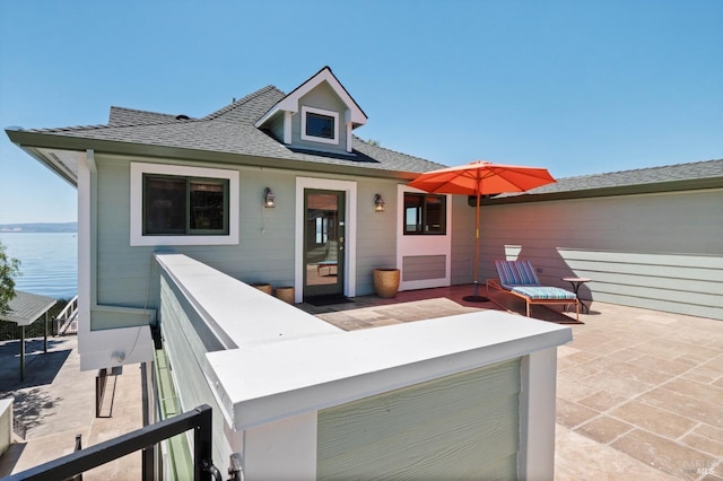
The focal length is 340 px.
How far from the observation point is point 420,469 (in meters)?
1.01

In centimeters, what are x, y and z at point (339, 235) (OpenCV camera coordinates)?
(-48, -11, 752)

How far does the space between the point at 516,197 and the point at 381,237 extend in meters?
3.88

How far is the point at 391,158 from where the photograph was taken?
9250 millimetres

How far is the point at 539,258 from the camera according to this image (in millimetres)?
8633

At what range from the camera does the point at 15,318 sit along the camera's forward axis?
9969 mm

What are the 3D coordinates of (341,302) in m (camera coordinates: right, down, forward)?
(-0.40, 1.24, 6.88)

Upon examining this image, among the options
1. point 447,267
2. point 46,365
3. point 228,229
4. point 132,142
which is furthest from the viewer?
point 46,365

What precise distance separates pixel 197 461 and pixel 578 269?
8.93 m

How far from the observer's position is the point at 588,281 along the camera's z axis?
7.09 metres

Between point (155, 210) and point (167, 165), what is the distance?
786mm

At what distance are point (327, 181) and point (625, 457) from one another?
20.1ft

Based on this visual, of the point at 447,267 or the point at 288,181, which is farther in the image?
the point at 447,267

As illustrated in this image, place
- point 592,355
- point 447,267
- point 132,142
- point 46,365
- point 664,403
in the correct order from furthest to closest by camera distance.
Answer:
point 46,365 > point 447,267 > point 132,142 > point 592,355 > point 664,403

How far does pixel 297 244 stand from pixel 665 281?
288 inches

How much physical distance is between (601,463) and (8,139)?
723 cm

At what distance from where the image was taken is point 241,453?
734 mm

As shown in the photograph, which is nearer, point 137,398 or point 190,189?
point 190,189

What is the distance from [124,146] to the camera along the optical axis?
5.07 m

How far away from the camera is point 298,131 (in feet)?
26.6

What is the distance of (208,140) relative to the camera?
6344 mm

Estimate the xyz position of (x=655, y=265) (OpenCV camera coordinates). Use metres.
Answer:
(5.88, 0.51, 6.82)
